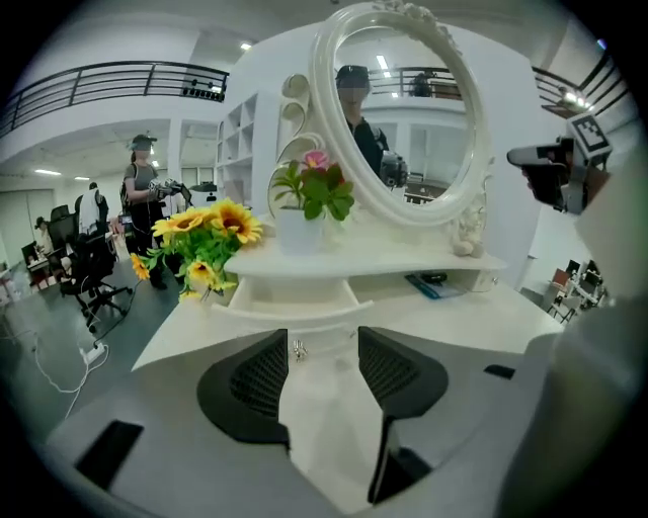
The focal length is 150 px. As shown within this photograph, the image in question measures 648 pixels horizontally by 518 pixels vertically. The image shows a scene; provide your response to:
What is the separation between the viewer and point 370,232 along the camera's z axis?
32.4 centimetres

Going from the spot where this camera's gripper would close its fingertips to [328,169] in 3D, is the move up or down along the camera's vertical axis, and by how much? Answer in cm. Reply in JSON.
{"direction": "up", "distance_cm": 16.3}

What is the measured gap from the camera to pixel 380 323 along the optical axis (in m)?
0.232

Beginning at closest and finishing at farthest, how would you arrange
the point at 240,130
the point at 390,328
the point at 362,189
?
1. the point at 390,328
2. the point at 362,189
3. the point at 240,130

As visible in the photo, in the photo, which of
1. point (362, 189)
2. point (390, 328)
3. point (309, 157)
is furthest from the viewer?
point (362, 189)

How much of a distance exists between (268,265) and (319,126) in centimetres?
25.2

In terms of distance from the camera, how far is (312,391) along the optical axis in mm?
130

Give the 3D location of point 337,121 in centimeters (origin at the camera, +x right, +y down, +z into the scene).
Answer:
(2.5, -24.1, 21.8)

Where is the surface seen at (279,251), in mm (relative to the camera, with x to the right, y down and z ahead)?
(-67, -9, 228)

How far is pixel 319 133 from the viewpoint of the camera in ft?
0.744

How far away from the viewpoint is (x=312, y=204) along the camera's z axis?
185mm

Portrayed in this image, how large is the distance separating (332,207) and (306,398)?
22.2 cm

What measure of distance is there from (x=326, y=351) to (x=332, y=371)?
0.028 metres

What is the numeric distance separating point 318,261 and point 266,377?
0.520 feet

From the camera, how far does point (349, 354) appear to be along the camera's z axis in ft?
0.577

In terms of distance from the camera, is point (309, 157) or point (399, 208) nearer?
point (309, 157)

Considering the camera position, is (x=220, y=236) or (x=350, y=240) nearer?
(x=220, y=236)

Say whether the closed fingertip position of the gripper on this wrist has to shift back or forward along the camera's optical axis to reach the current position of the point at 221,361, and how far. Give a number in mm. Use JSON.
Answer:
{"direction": "back", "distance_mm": 60}

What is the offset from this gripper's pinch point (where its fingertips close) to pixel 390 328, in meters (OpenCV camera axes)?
(0.099, 0.062, 0.112)

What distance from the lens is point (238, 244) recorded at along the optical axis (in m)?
0.222

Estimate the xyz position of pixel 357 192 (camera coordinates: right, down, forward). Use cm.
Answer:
(6.6, -12.5, 27.9)

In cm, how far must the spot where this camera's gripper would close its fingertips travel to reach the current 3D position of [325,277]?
8.9

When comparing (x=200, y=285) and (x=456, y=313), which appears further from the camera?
(x=456, y=313)

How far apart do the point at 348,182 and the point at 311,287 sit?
15.2cm

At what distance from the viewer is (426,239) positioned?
1.159 feet

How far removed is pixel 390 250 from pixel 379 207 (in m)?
0.091

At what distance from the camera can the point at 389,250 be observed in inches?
11.37
